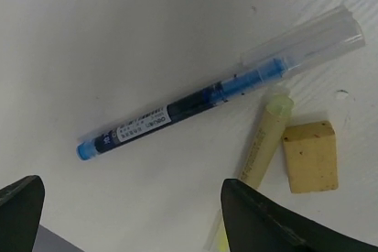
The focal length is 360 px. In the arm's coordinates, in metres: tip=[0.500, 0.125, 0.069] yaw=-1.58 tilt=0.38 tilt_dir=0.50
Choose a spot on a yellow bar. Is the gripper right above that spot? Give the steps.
Yellow bar: pixel (263, 148)
Going straight down, the gripper lands at: (151, 133)
Offset right in the picture ≈ 0.055 m
Offset up in the picture ≈ 0.003 m
Picture right, in the arm's axes = (cos(yaw), sin(yaw)) = (cos(-1.58), sin(-1.58)) = (-0.009, -1.000)
Picture up, in the arm's axes = (-sin(yaw), cos(yaw)) = (1.000, -0.009)
Move = offset right × picture right + offset up × picture up = 0.055 × (-0.009, -1.000) + 0.003 × (1.000, -0.009) = (0.003, -0.055) m
Goal = tip + move = (0.500, 0.125) + (0.003, -0.055) = (0.503, 0.070) m
Length of the move = √(0.003² + (-0.055)²) = 0.055 m
Lined up (within 0.02 m)? 0.055 ≥ 0.02, so no
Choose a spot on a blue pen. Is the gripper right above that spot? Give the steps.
Blue pen: pixel (180, 107)
Going straight down, the gripper lands at: (151, 133)
Offset right in the picture ≈ 0.015 m
Offset up in the picture ≈ 0.020 m
Picture right, in the arm's axes = (cos(yaw), sin(yaw)) = (cos(-1.58), sin(-1.58)) = (-0.009, -1.000)
Picture up, in the arm's axes = (-sin(yaw), cos(yaw)) = (1.000, -0.009)
Move = offset right × picture right + offset up × picture up = 0.015 × (-0.009, -1.000) + 0.020 × (1.000, -0.009) = (0.020, -0.015) m
Goal = tip + move = (0.500, 0.125) + (0.020, -0.015) = (0.520, 0.110) m
Length of the move = √(0.020² + (-0.015)²) = 0.025 m
Lined up (within 0.02 m)? 0.025 ≥ 0.02, so no
